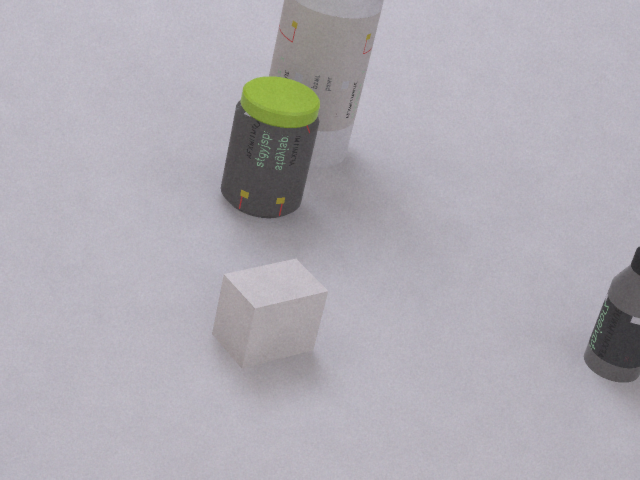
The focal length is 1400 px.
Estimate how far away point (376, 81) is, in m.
1.494
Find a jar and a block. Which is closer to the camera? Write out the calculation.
Jar: at (270, 147), depth ≈ 117.5 cm
Block: at (269, 312), depth ≈ 102.1 cm
Compare the depths: 102.1 < 117.5
Closer: block
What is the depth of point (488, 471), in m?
0.998
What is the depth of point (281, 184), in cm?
119.7
